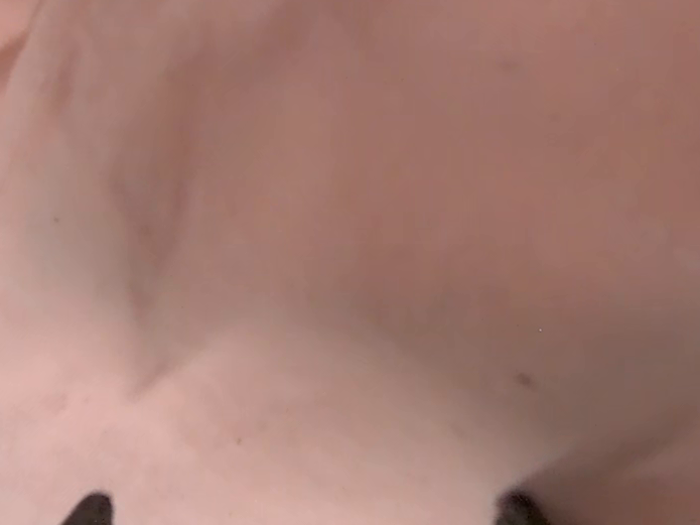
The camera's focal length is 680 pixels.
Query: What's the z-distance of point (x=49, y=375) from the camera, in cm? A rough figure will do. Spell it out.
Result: Thirteen centimetres
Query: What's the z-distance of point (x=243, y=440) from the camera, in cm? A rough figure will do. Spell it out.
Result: Twelve centimetres
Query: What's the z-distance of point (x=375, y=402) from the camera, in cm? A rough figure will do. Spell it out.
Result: Ten centimetres
